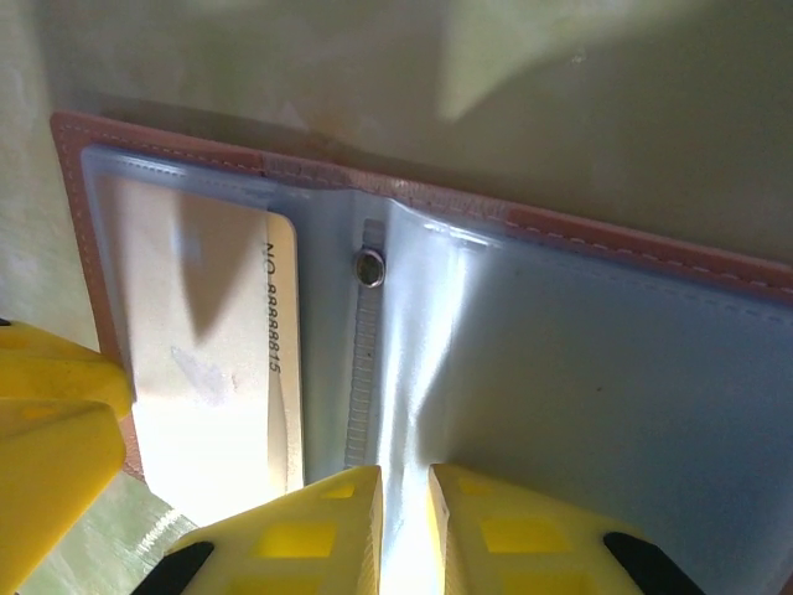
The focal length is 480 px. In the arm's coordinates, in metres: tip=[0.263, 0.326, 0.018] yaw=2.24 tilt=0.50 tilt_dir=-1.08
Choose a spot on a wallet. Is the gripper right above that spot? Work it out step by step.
Wallet: at (599, 365)
Where the gripper would land: (416, 477)
Offset right in the image: about 0.031 m
Offset up in the image: about 0.031 m
Image right, in the arm's axes = (cos(yaw), sin(yaw)) = (cos(2.24), sin(2.24)) = (-0.620, 0.784)
Image up, in the arm's axes = (-sin(yaw), cos(yaw)) = (-0.784, -0.620)
Move = offset right * image right + offset up * image up = 0.031 * (-0.620, 0.784) + 0.031 * (-0.784, -0.620) = (-0.044, 0.005) m
Goal = tip + move = (0.263, 0.326) + (-0.044, 0.005) = (0.219, 0.331) m
Length of the move = sqrt((-0.044)^2 + 0.005^2) = 0.044 m
Lined up (within 0.02 m)? 0.044 >= 0.02, so no
